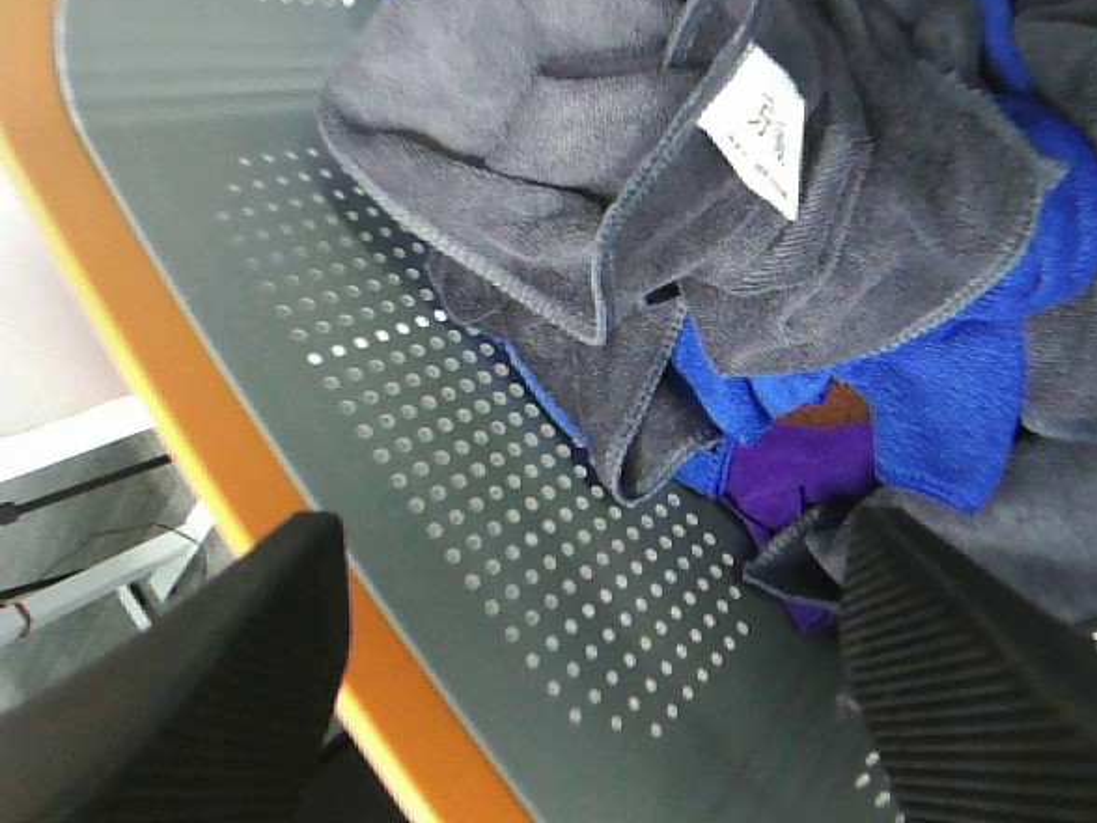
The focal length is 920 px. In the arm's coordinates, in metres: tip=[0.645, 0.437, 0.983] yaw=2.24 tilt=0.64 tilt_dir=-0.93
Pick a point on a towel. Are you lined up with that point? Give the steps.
Towel: pixel (541, 133)
Where the gripper would land, going straight down: (960, 289)
Gap right in the picture ≈ -0.112 m
Gap up in the picture ≈ 0.035 m
Picture right, in the arm's axes = (cos(yaw), sin(yaw)) = (cos(2.24), sin(2.24)) = (-0.620, 0.784)
Picture up, in the arm's axes = (-sin(yaw), cos(yaw)) = (-0.784, -0.620)
Move = gap right · picture right + gap up · picture up = -0.112 · (-0.620, 0.784) + 0.035 · (-0.784, -0.620) = (0.042, -0.110) m
New position = tip + move = (0.645, 0.437) + (0.042, -0.110) = (0.687, 0.327) m
Length of the move = √(0.042² + (-0.110)²) = 0.118 m
Lined up (within 0.02 m)? 0.118 ≥ 0.02, so no
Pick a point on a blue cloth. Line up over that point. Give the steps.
Blue cloth: pixel (933, 413)
Where the gripper would land, going straight down: (960, 289)
Gap right in the picture ≈ -0.004 m
Gap up in the picture ≈ -0.042 m
Picture right, in the arm's axes = (cos(yaw), sin(yaw)) = (cos(2.24), sin(2.24)) = (-0.620, 0.784)
Picture up, in the arm's axes = (-sin(yaw), cos(yaw)) = (-0.784, -0.620)
Move = gap right · picture right + gap up · picture up = -0.004 · (-0.620, 0.784) + (-0.042) · (-0.784, -0.620) = (0.035, 0.023) m
New position = tip + move = (0.645, 0.437) + (0.035, 0.023) = (0.680, 0.460) m
Length of the move = √(0.035² + 0.023²) = 0.042 m
Already lined up (within 0.02 m)? 0.042 ≥ 0.02, so no
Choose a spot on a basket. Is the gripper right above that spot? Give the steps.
Basket: pixel (467, 488)
Where the gripper would land, going straight down: (960, 289)
Gap right in the picture ≈ -0.137 m
Gap up in the picture ≈ -0.088 m
Picture right, in the arm's axes = (cos(yaw), sin(yaw)) = (cos(2.24), sin(2.24)) = (-0.620, 0.784)
Picture up, in the arm's axes = (-sin(yaw), cos(yaw)) = (-0.784, -0.620)
Move = gap right · picture right + gap up · picture up = -0.137 · (-0.620, 0.784) + (-0.088) · (-0.784, -0.620) = (0.154, -0.053) m
New position = tip + move = (0.645, 0.437) + (0.154, -0.053) = (0.799, 0.384) m
Length of the move = √(0.154² + (-0.053)²) = 0.163 m
Lined up (within 0.02 m)? 0.163 ≥ 0.02, so no
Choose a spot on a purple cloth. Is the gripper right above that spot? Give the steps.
Purple cloth: pixel (805, 476)
Where the gripper would land, going straight down: (960, 289)
Gap right in the picture ≈ -0.054 m
Gap up in the picture ≈ -0.095 m
Picture right, in the arm's axes = (cos(yaw), sin(yaw)) = (cos(2.24), sin(2.24)) = (-0.620, 0.784)
Picture up, in the arm's axes = (-sin(yaw), cos(yaw)) = (-0.784, -0.620)
Move = gap right · picture right + gap up · picture up = -0.054 · (-0.620, 0.784) + (-0.095) · (-0.784, -0.620) = (0.108, 0.017) m
New position = tip + move = (0.645, 0.437) + (0.108, 0.017) = (0.753, 0.454) m
Length of the move = √(0.108² + 0.017²) = 0.109 m
Lined up (within 0.02 m)? 0.109 ≥ 0.02, so no
